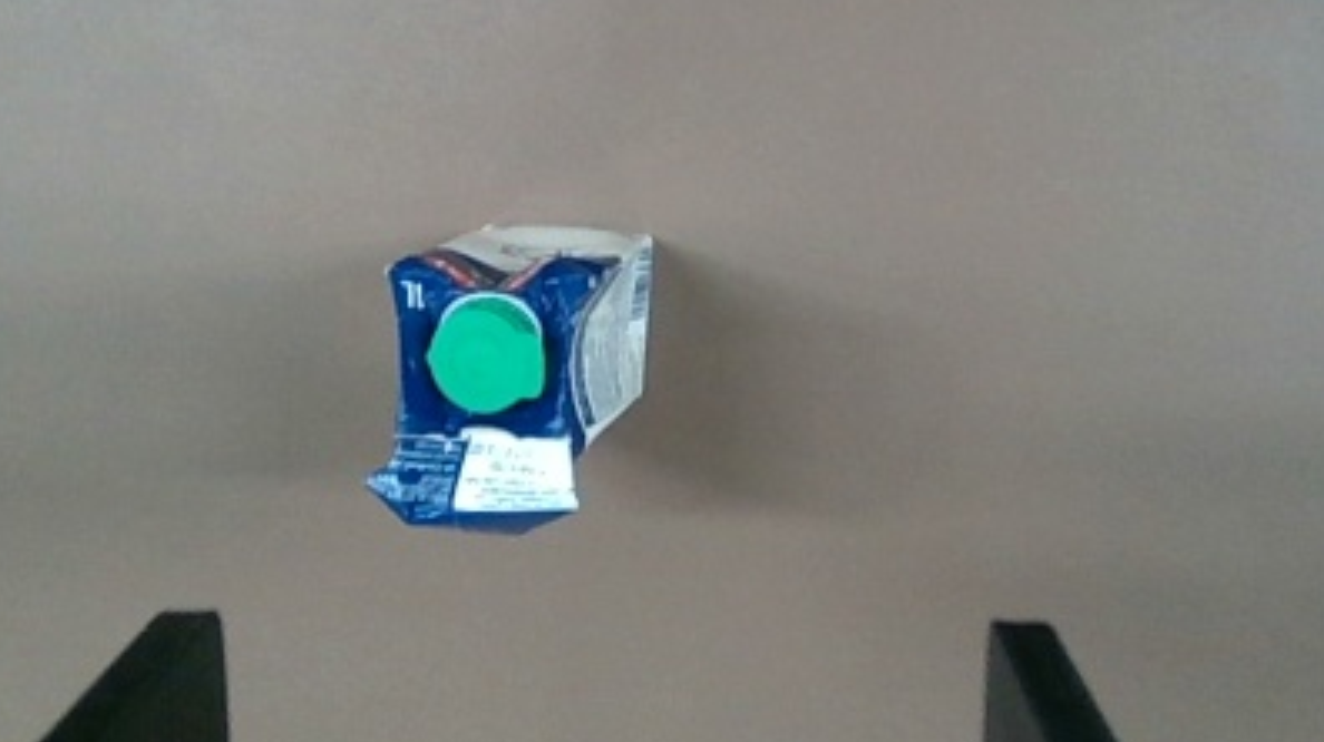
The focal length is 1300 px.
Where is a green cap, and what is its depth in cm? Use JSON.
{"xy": [489, 342], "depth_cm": 36.9}
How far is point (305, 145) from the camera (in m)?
0.570
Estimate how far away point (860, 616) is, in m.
0.565
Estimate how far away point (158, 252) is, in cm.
57.4
